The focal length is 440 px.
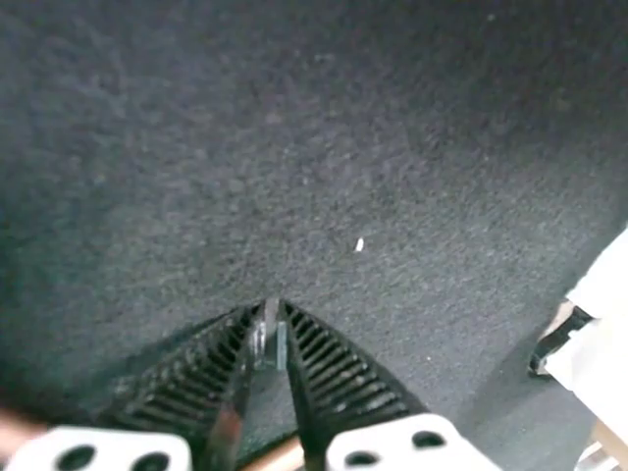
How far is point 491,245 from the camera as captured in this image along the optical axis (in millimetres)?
171

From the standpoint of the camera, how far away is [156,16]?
3.41 inches

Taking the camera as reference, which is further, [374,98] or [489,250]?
[489,250]

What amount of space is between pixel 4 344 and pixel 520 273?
182mm

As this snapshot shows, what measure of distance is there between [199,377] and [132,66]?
0.065m

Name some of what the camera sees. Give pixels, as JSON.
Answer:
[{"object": "thin bolt", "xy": [272, 315]}]

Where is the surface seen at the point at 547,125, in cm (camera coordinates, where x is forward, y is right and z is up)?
(15.0, 7.8, 3.6)

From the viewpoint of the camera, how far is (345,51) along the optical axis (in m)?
0.106

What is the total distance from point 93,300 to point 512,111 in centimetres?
13.3

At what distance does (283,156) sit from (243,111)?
0.016 meters

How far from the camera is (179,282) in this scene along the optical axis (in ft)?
0.392

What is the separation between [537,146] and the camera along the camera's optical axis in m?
0.153

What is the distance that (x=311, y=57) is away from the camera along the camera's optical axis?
104mm

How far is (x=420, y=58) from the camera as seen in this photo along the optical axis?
116 millimetres

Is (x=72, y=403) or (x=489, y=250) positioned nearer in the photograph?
(x=72, y=403)

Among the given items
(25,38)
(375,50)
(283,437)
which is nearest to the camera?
(25,38)

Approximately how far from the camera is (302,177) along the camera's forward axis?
11.9 centimetres

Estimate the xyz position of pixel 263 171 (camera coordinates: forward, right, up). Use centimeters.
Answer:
(11.3, -1.3, 1.6)
